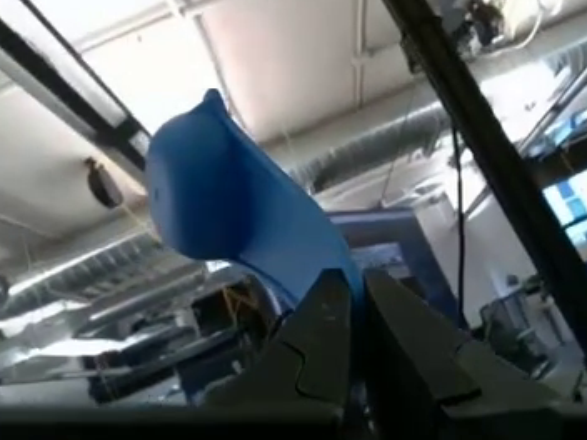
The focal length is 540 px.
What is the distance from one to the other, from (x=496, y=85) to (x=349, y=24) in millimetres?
1340

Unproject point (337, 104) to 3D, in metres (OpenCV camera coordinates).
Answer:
(0.287, -0.750, 3.478)

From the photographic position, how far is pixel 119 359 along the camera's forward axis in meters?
5.00

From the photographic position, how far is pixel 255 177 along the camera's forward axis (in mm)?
124

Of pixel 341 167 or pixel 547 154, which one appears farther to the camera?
pixel 547 154

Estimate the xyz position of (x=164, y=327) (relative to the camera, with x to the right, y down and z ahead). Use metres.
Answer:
(-1.182, 0.984, 4.990)

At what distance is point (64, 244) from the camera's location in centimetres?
396.4

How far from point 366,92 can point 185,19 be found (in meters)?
1.52

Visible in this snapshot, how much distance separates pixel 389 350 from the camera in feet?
0.25

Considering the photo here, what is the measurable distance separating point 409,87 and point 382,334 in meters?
3.75

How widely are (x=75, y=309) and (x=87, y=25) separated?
9.941ft

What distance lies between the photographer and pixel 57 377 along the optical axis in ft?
16.37

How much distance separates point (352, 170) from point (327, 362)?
394.7cm

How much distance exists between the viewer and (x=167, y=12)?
2226 millimetres

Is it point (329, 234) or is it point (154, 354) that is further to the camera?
point (154, 354)

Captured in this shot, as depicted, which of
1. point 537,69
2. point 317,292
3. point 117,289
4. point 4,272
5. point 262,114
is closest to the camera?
point 317,292

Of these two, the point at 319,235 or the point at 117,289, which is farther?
the point at 117,289

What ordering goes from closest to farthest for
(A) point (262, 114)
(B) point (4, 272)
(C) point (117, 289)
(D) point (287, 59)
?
1. (D) point (287, 59)
2. (A) point (262, 114)
3. (B) point (4, 272)
4. (C) point (117, 289)

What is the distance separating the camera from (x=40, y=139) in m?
2.88

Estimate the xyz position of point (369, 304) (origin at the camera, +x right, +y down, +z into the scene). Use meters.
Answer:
(0.013, 0.014, 0.090)

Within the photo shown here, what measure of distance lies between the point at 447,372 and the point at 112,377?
537.4cm

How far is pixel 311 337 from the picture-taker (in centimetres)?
7.5

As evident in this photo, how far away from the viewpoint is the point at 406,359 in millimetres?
70
